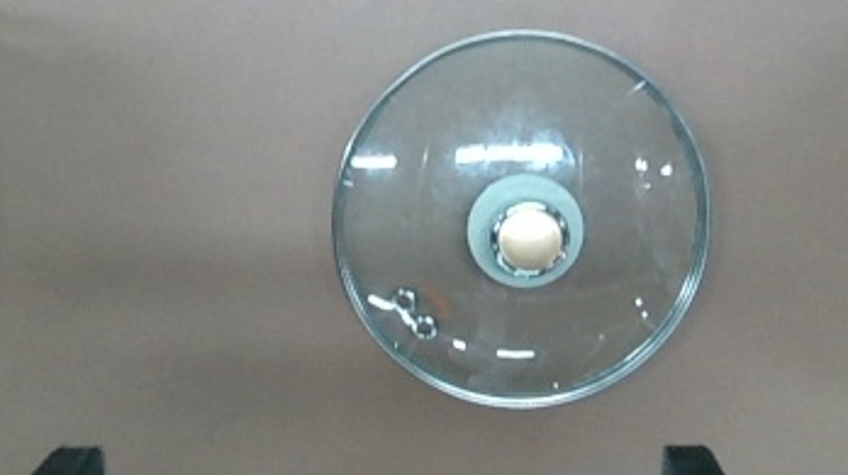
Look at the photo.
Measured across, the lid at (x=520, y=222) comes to 23.8 centimeters.
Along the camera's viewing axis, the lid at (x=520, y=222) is 57.0 centimeters out.
